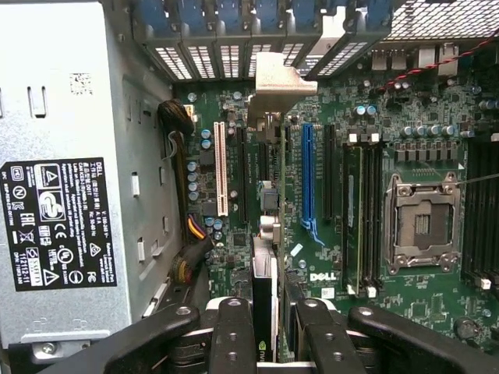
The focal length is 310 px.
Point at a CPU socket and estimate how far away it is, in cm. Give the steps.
Location: (422, 210)
Endpoints: (421, 183), (423, 265)
Apparent size = sqrt((423 - 421)^2 + (265 - 183)^2) = 82 px
Physical size ≈ 8.2 cm
Depth = focal length * physical size / apparent size = 310 * 8.2 / 82 = 31.0 cm
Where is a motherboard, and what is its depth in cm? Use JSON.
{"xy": [388, 229], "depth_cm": 30.2}
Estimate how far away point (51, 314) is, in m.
0.15
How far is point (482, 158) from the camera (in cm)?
29.5
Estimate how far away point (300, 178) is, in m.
0.29
